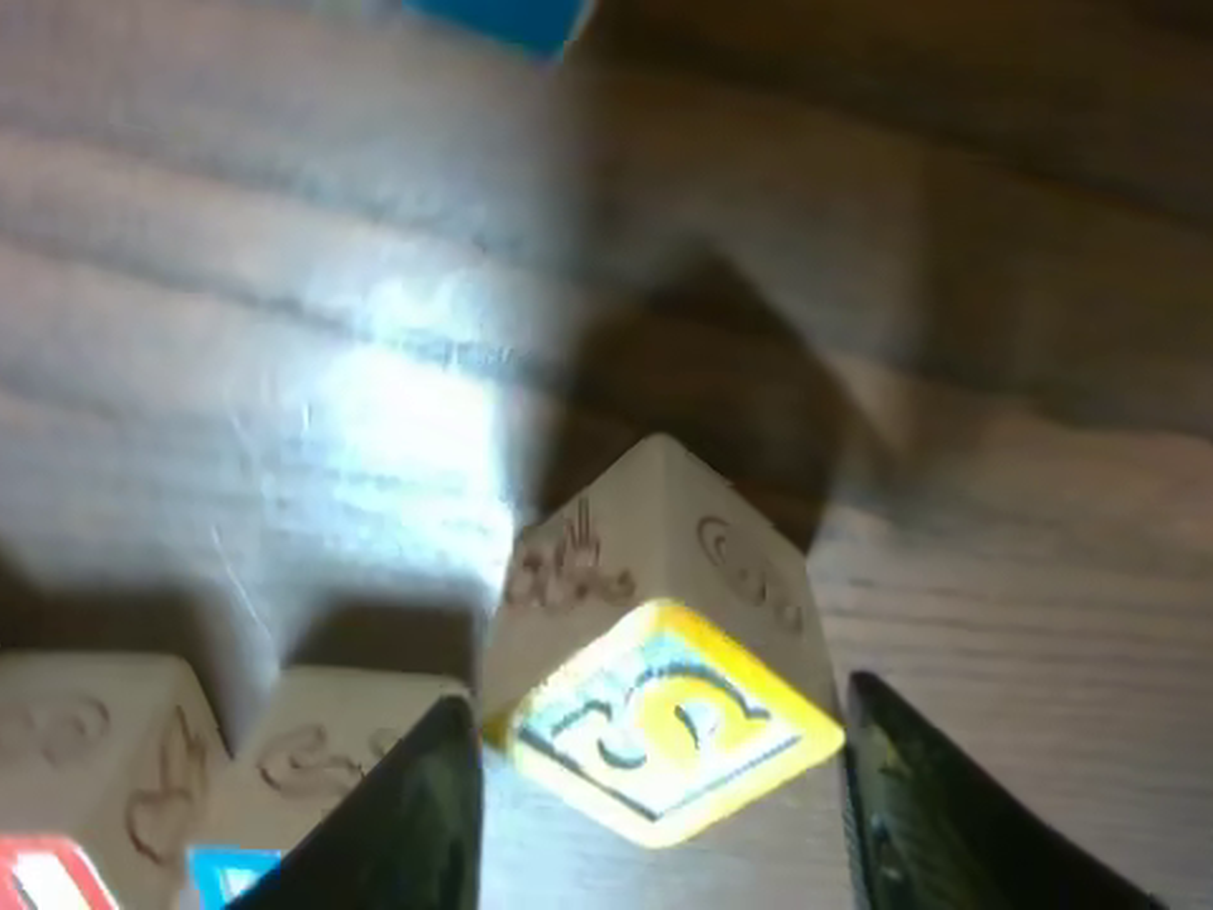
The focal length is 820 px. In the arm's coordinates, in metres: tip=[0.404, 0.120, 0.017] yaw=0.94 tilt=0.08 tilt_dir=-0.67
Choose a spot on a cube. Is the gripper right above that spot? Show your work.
Cube: pixel (650, 595)
Where the gripper would land: (634, 752)
Gap right in the picture: about 0.002 m
Gap up in the picture: about 0.024 m
Picture right, in the arm's axes = (cos(yaw), sin(yaw)) = (cos(0.94), sin(0.94)) = (0.590, 0.808)
Picture up, in the arm's axes = (-sin(yaw), cos(yaw)) = (-0.808, 0.590)
Move = gap right * picture right + gap up * picture up = 0.002 * (0.590, 0.808) + 0.024 * (-0.808, 0.590) = (-0.018, 0.016) m
New position = tip + move = (0.404, 0.120) + (-0.018, 0.016) = (0.386, 0.136) m
Distance to move = sqrt((-0.018)^2 + 0.016^2) = 0.024 m
Lined up (within 0.02 m)? 0.024 >= 0.02, so no
